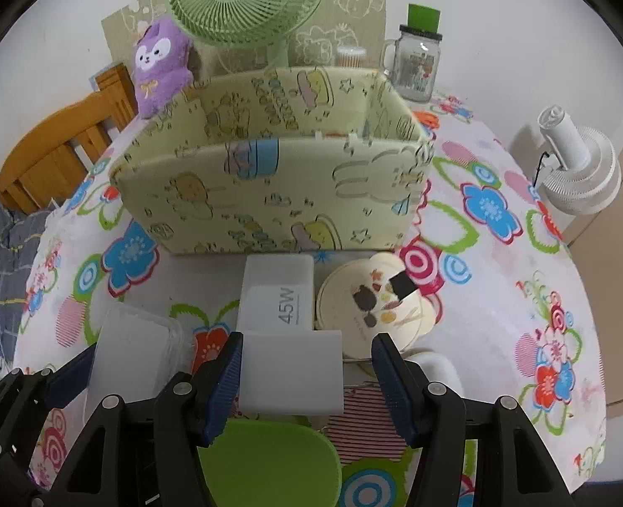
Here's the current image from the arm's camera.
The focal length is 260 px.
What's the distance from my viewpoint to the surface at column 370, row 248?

189 mm or so.

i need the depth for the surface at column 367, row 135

234 mm from the camera.

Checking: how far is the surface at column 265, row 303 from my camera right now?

The camera is 152 mm from the surface at column 265, row 303.

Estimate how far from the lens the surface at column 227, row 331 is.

I'd estimate 168 mm.

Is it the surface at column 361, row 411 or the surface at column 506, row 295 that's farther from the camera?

The surface at column 506, row 295, it's more distant.

